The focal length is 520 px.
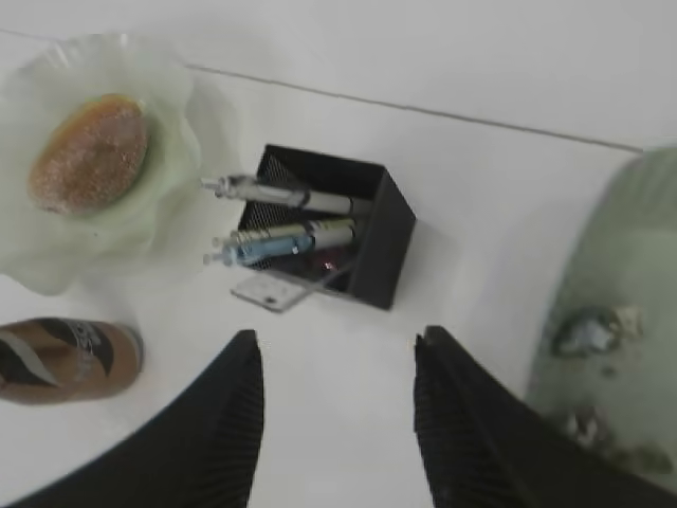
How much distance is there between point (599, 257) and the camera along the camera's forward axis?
32.2cm

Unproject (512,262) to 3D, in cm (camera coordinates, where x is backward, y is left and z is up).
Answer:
(-34.2, -11.3, -1.9)

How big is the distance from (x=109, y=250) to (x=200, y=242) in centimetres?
8.0

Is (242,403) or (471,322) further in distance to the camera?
(471,322)

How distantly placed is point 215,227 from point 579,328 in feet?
0.885

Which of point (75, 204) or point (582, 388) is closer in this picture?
point (582, 388)

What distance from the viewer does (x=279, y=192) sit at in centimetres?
29.2

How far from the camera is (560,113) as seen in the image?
1.166ft

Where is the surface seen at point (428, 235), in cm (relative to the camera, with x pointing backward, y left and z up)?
(-36.2, -6.1, -0.1)

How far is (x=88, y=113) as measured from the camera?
0.400 meters

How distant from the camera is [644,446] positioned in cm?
29.6

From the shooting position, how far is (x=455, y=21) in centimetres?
39.5

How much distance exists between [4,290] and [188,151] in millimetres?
217

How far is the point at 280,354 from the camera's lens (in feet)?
1.221

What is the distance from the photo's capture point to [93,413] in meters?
0.403

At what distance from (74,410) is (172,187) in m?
0.189

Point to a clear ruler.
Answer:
[277,289]

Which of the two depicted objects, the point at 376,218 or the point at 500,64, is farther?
the point at 500,64
